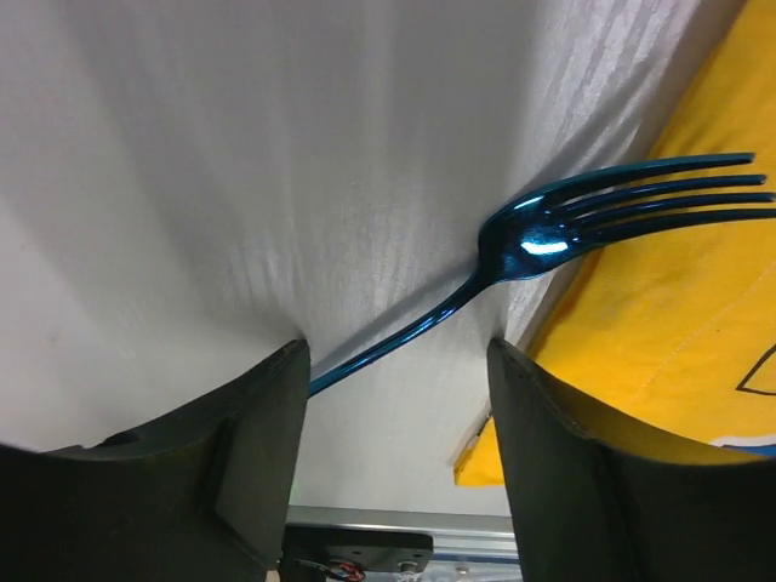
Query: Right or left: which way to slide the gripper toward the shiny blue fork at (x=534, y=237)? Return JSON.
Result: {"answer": "right"}
